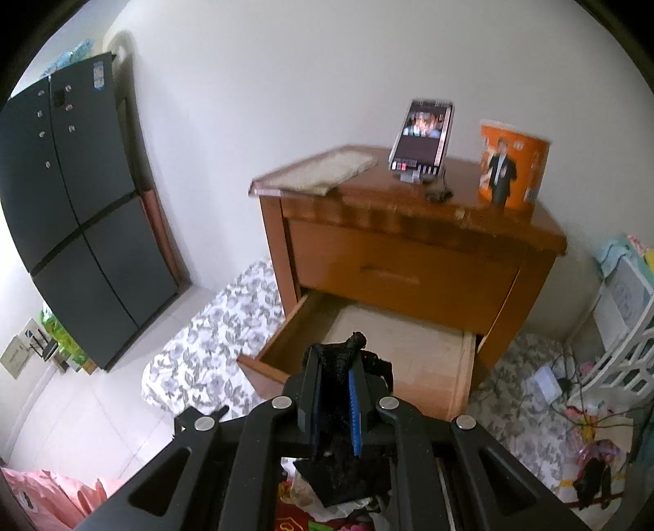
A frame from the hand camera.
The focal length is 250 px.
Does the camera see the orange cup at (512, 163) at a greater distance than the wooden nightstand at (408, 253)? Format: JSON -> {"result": false}
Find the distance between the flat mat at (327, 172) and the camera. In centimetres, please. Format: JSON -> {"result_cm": 36.9}
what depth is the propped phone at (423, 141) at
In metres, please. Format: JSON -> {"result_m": 0.306}
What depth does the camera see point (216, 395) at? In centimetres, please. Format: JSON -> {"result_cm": 59.5}
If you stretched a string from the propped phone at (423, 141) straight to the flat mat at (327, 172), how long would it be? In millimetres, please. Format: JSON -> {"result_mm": 159}
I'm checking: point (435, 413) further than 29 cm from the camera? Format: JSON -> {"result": true}
